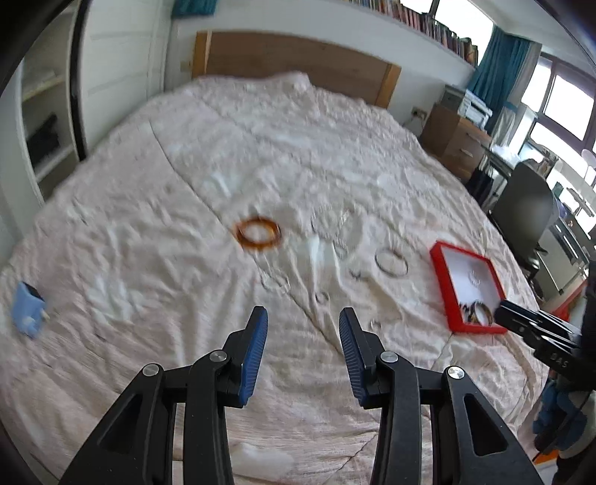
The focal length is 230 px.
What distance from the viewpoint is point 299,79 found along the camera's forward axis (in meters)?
1.082

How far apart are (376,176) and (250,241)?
469 mm

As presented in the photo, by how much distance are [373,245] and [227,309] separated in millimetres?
289

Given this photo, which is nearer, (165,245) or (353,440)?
(353,440)

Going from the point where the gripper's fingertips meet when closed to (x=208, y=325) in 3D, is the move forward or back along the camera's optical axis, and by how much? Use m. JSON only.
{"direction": "forward", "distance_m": 0.130}

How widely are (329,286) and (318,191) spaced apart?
0.822 ft

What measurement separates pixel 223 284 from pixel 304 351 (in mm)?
140

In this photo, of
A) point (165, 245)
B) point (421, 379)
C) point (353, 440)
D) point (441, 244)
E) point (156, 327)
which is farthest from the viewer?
point (441, 244)

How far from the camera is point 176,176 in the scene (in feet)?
1.481

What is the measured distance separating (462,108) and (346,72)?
99.2 centimetres

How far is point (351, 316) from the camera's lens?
0.111 m

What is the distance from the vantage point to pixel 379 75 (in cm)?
130.9

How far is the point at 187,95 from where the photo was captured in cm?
85.0

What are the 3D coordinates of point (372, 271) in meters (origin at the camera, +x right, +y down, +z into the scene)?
(0.117, 0.030, 0.373)

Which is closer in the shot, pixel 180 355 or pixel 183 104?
pixel 180 355

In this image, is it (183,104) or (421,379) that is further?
(183,104)

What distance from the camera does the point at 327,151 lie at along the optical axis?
0.687m

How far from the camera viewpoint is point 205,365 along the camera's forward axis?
7.3 centimetres

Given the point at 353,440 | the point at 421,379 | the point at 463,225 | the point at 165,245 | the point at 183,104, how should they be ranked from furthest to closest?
the point at 183,104
the point at 463,225
the point at 165,245
the point at 353,440
the point at 421,379

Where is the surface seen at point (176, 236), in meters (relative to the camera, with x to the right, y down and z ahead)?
(-0.199, -0.027, 0.323)

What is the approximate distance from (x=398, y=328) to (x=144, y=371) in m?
0.334

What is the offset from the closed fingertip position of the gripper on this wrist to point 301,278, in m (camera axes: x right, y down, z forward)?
(-0.002, 0.001, 0.207)

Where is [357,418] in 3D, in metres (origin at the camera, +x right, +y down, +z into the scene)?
(0.068, 0.206, 0.229)

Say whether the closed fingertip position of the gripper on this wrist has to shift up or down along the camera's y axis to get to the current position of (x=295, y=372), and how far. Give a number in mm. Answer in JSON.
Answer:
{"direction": "down", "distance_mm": 111}

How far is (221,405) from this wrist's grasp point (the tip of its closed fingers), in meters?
0.076

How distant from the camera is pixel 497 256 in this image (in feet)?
1.730

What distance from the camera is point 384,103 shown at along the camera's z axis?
149.0 centimetres
